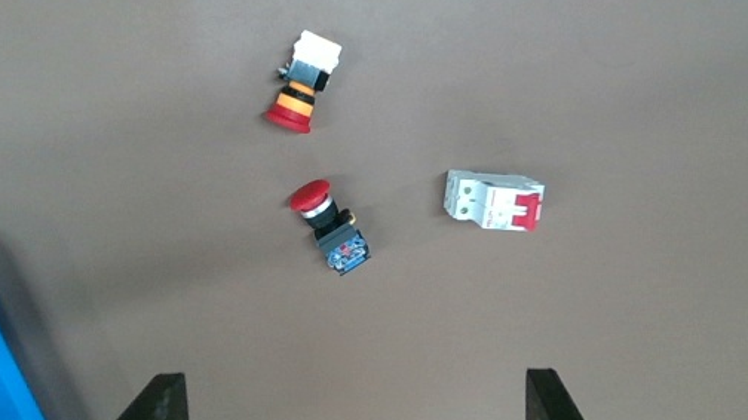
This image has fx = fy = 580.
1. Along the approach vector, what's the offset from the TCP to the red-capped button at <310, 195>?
0.315 metres
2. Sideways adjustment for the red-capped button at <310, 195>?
left by 0.056 metres
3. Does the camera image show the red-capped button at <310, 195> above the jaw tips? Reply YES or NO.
YES
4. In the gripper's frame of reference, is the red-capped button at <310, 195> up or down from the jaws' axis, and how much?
up by 0.004 metres
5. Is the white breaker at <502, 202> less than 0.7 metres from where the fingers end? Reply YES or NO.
YES
